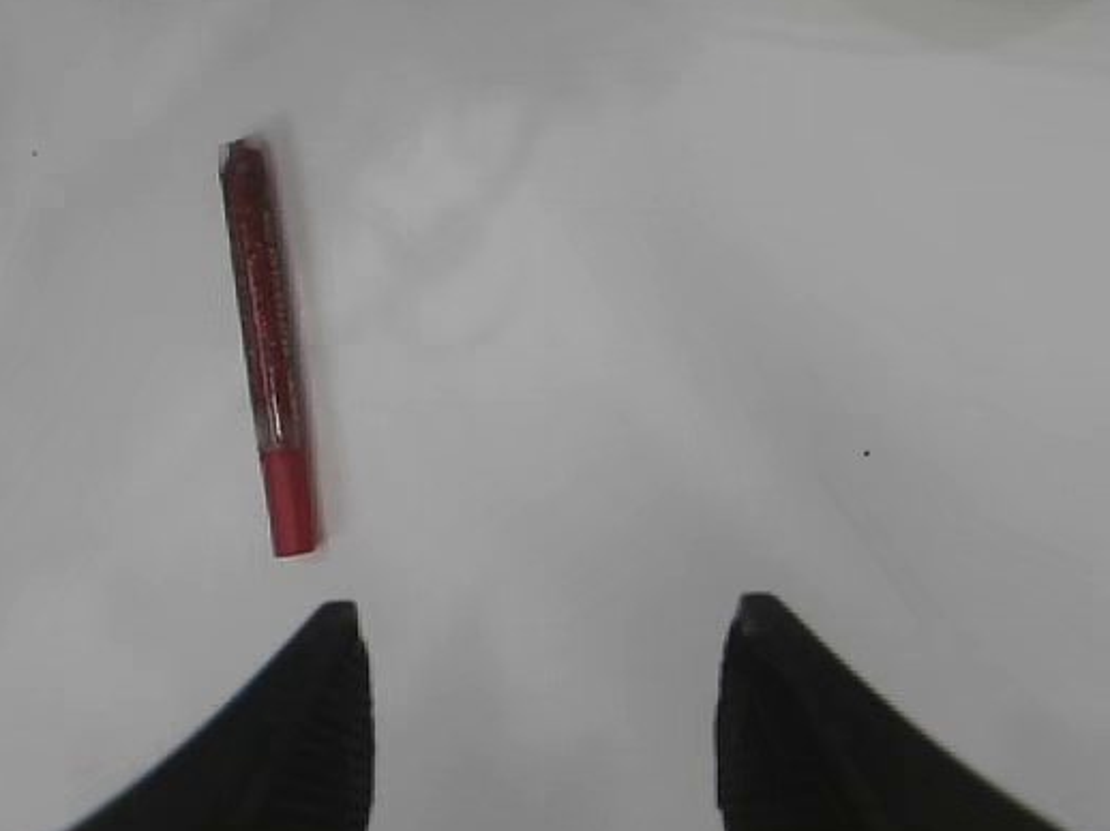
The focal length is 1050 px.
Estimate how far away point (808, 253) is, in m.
0.301
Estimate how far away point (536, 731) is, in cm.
31.6
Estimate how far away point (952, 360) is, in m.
0.293
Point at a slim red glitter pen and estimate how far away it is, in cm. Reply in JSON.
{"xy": [247, 174], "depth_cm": 32.2}
